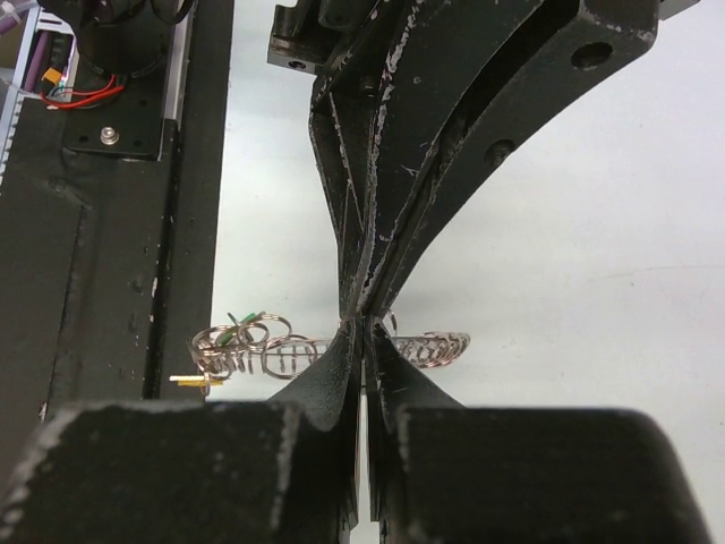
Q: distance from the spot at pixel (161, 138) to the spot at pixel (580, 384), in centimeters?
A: 42.8 centimeters
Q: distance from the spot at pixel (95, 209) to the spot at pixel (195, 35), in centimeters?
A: 20.1 centimeters
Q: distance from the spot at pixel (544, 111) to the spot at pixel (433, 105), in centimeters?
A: 2.8 centimeters
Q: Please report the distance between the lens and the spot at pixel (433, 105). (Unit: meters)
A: 0.109 meters
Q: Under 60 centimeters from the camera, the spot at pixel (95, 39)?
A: Yep
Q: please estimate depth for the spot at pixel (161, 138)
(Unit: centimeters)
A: 37.3 centimeters
